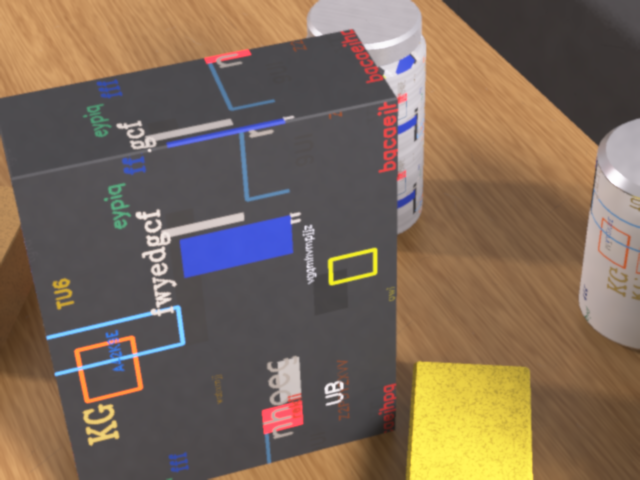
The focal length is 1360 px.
<question>is the box at x=214, y=256 further away than 100 cm from cam
A. No
B. Yes</question>
<answer>A</answer>
<question>is the spot at pixel x=228, y=66 further away than 40 cm from cam
A. No
B. Yes</question>
<answer>B</answer>
<question>is the spot at pixel x=94, y=393 further away than 100 cm from cam
A. Yes
B. No</question>
<answer>B</answer>
